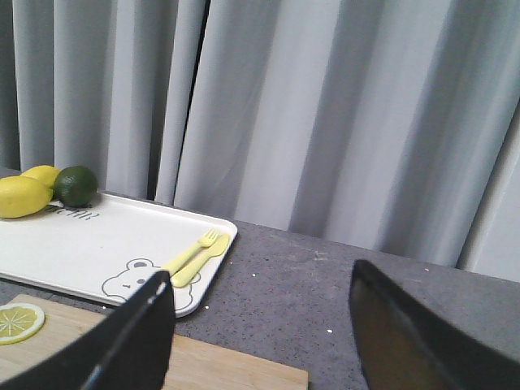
So, is the lemon slice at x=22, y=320 currently left of my fingers? Return JSON.
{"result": true}
Look at the lemon slice: is the wooden cutting board at x=201, y=365 to its left or its right in the photo? Return JSON.
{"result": "right"}
